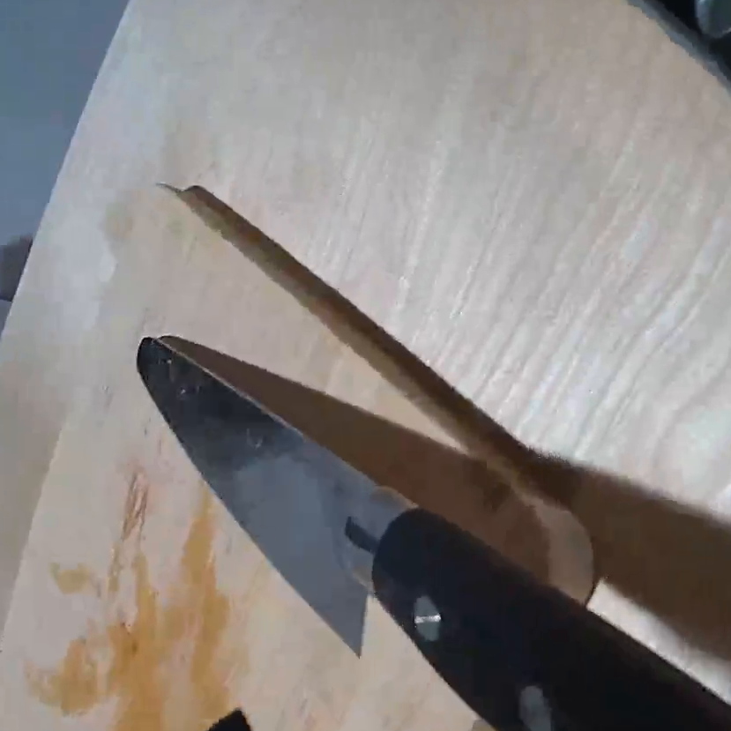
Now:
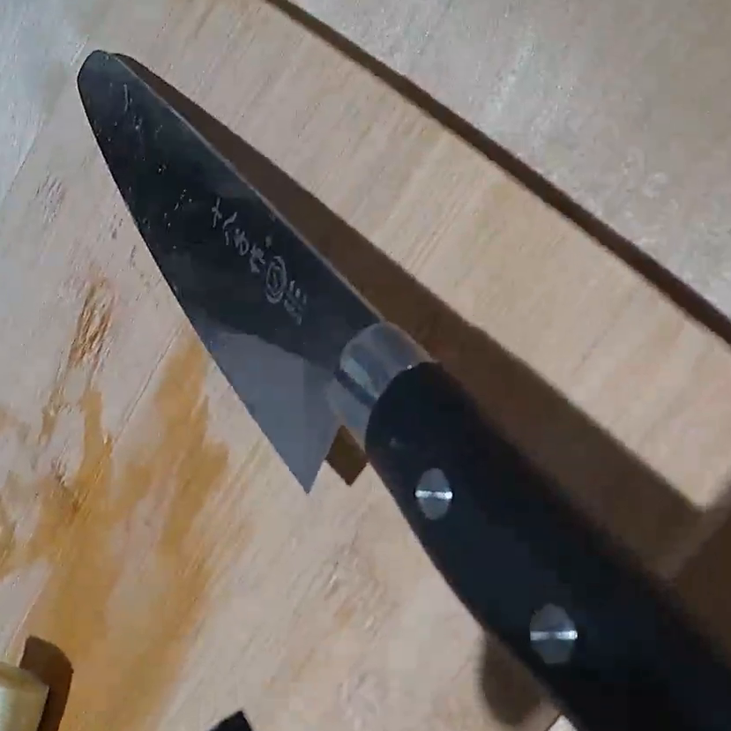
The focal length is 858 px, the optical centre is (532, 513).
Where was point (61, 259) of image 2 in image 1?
[112, 447]
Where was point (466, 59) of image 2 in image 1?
[376, 267]
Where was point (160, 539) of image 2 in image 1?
[191, 668]
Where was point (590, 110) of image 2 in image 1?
[459, 304]
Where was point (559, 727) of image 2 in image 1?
out of view
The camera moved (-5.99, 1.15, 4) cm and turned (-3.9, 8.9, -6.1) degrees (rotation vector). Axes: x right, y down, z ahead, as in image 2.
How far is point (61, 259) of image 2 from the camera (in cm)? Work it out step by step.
Match in image 1: (112, 447)
Lens distortion: too large to triangulate
Depth by eye ≈ 24.8 cm
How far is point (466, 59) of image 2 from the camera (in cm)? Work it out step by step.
Match in image 1: (376, 267)
Lens distortion: too large to triangulate
Depth by eye ≈ 19.8 cm
